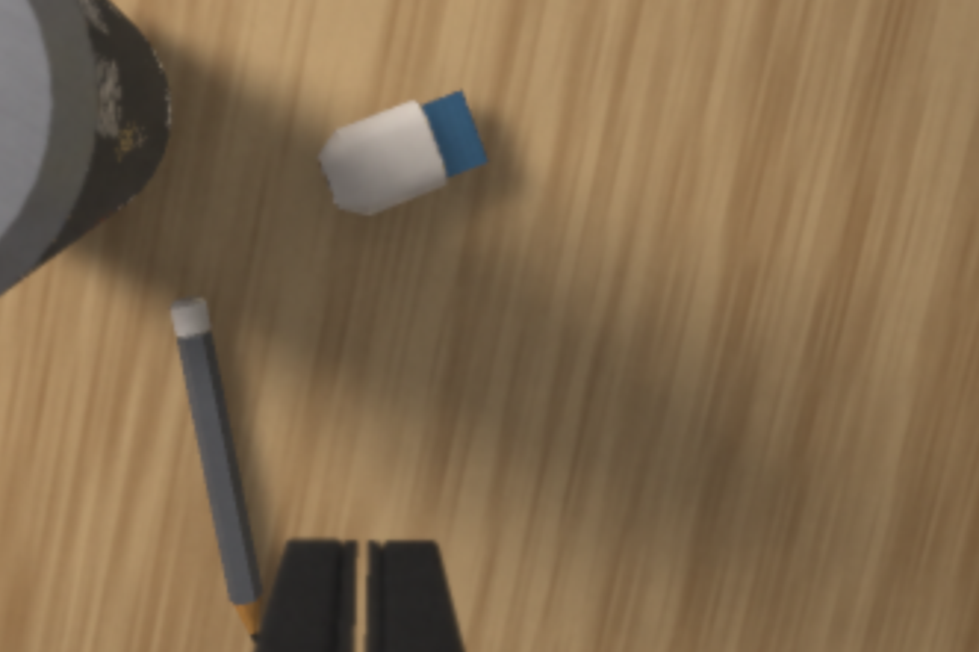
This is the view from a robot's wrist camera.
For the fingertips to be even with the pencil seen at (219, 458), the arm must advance 0.14 meters.
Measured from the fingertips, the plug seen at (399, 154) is 0.15 meters away.
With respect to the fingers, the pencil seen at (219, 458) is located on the left.
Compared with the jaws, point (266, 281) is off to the left.
